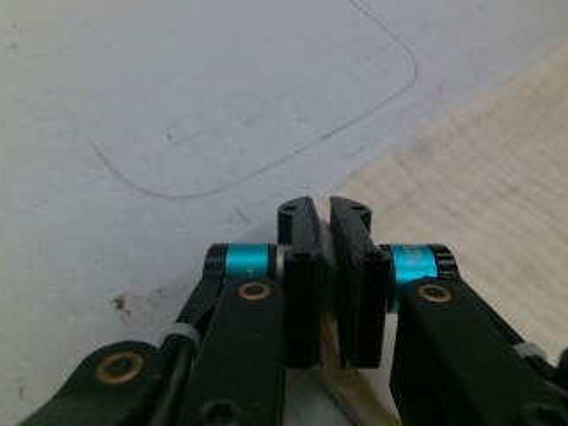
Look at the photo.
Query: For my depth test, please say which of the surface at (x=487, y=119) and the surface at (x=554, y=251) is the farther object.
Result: the surface at (x=487, y=119)
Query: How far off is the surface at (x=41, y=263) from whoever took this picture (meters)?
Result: 0.103 m
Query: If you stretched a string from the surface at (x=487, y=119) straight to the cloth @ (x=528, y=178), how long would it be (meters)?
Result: 0.032 m
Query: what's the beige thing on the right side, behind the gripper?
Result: a piece of cloth
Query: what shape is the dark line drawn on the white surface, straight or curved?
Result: curved
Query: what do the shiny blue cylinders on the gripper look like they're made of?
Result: metal
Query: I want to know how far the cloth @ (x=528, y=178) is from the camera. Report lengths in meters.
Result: 0.151 m
